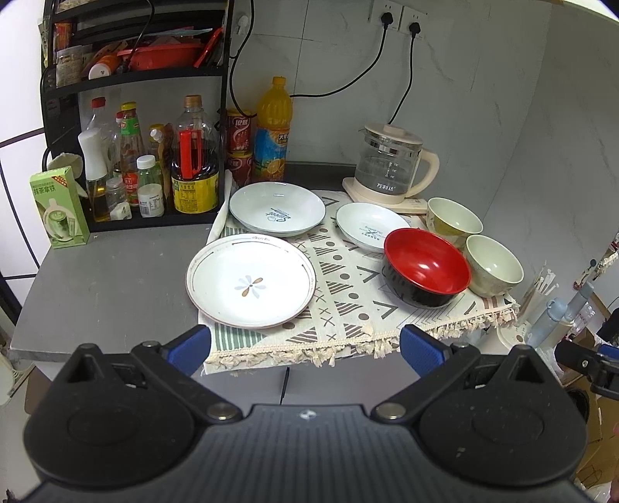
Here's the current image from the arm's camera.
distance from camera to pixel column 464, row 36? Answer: About 22.0 in from the camera.
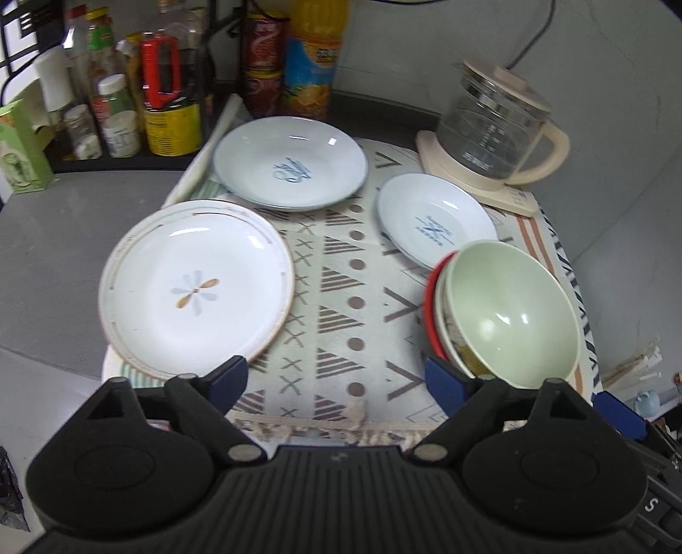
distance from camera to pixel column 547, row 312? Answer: About 10.5 in from the camera.
